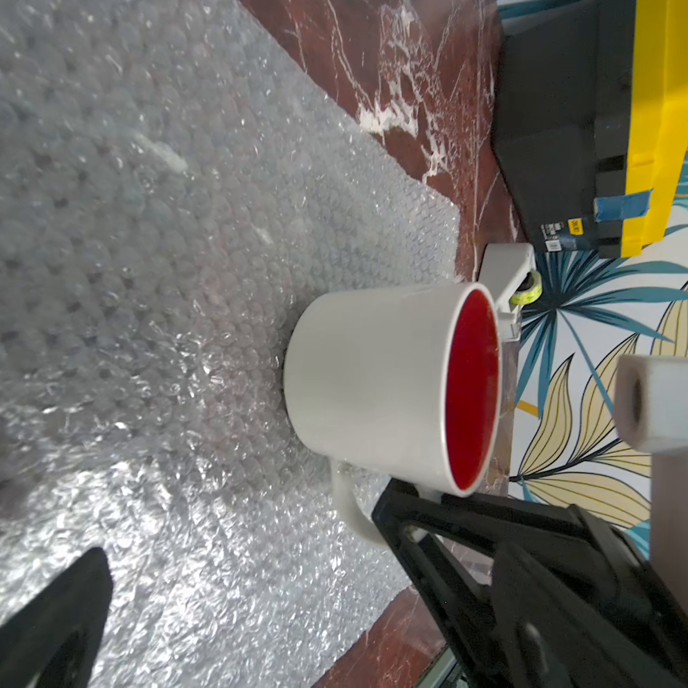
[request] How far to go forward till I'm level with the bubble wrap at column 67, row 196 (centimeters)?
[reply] Approx. 5.9 centimeters.
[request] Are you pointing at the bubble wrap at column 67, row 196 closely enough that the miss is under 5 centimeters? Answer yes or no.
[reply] no
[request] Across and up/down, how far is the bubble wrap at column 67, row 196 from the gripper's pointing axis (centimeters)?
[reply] The gripper should go 7.0 centimeters to the left and 7.3 centimeters up.
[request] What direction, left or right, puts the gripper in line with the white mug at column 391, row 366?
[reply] Right, that's it.
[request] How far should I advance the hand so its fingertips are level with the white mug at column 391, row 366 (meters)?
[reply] That'd be 0.067 meters.
